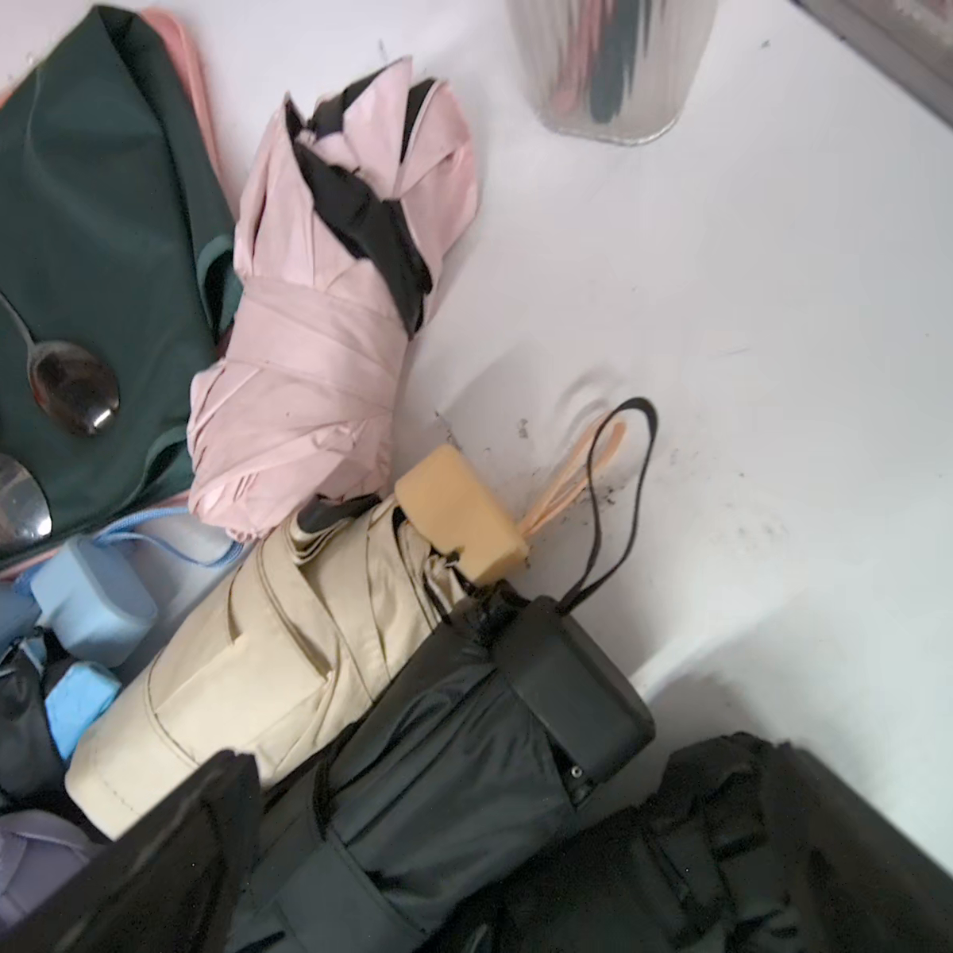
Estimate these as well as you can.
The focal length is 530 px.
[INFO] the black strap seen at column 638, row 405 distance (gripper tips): 149 mm
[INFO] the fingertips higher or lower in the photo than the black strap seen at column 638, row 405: lower
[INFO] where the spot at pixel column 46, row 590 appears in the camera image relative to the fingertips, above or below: above
